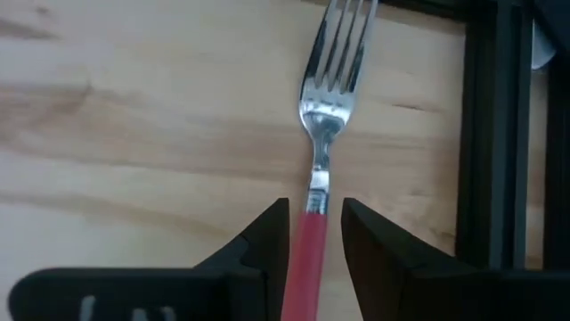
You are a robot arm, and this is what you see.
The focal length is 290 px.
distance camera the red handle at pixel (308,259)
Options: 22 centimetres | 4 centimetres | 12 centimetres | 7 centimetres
12 centimetres
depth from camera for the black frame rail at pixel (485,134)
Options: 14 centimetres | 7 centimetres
14 centimetres
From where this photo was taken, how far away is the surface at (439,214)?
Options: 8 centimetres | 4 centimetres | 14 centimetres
14 centimetres
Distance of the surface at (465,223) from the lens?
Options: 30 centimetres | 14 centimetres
14 centimetres
